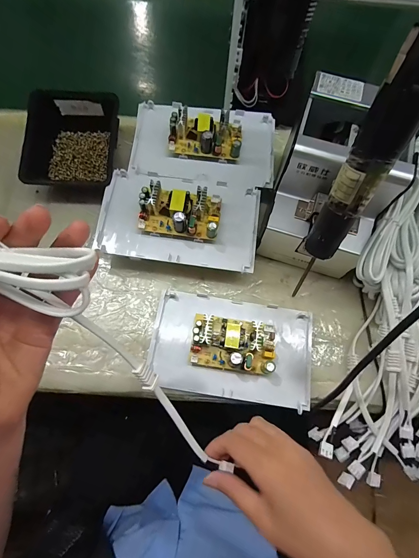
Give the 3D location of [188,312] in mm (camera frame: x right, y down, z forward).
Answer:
(-27, 44, 378)

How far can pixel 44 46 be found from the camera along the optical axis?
137.2 centimetres

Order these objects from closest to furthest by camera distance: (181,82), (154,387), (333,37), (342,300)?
1. (154,387)
2. (342,300)
3. (333,37)
4. (181,82)

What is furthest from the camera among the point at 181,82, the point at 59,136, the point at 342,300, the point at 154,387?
the point at 181,82

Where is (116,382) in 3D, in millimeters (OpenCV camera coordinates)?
(-114, 127, 356)

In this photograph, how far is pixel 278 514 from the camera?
22.5 cm

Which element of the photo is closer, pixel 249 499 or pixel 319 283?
pixel 249 499

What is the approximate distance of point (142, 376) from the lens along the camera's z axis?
0.739 ft

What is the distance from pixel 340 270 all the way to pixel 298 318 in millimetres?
92

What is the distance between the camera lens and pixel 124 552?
352mm

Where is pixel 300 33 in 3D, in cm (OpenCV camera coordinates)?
(13.1, -35.4, 42.5)

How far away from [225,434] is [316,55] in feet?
2.355

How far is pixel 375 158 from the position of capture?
0.776 ft

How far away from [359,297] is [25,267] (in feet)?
1.265

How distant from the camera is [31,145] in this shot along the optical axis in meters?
0.412

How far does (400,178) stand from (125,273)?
336 mm

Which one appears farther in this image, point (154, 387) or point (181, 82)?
point (181, 82)

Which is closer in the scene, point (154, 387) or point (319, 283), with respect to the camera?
point (154, 387)

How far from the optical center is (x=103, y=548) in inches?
14.02

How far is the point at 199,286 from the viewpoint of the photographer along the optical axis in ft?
1.293

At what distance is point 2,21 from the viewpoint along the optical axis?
3.766 ft

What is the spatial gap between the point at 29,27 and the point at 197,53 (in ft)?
2.687

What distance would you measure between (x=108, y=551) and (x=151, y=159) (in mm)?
501
